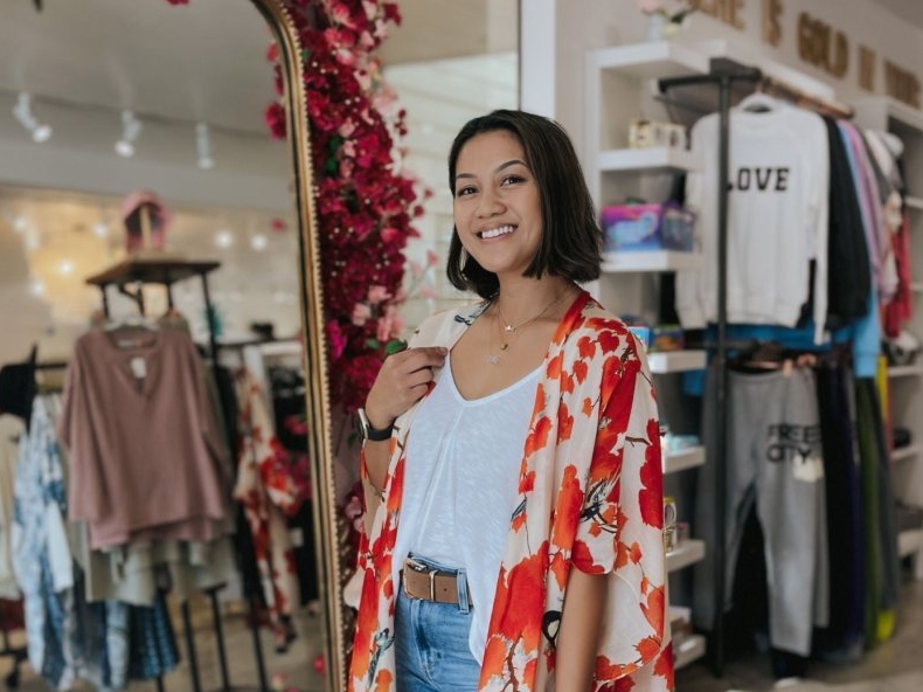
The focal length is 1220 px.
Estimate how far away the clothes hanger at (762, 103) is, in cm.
443.8
